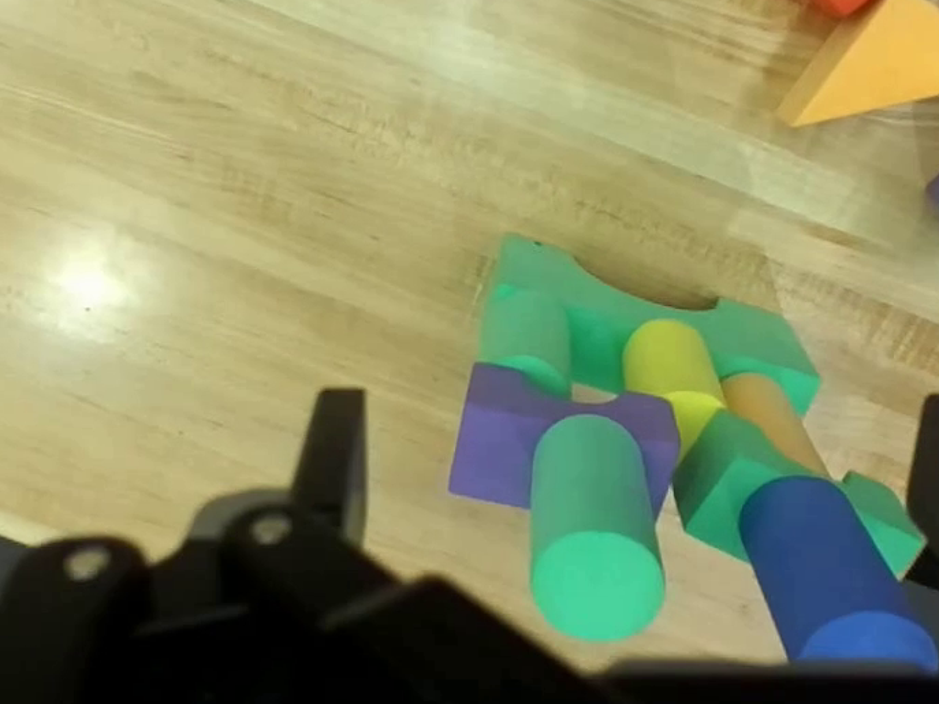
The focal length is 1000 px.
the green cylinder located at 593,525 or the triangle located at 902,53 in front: The green cylinder
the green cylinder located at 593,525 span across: 0.036 m
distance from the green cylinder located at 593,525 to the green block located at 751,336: 0.231 m
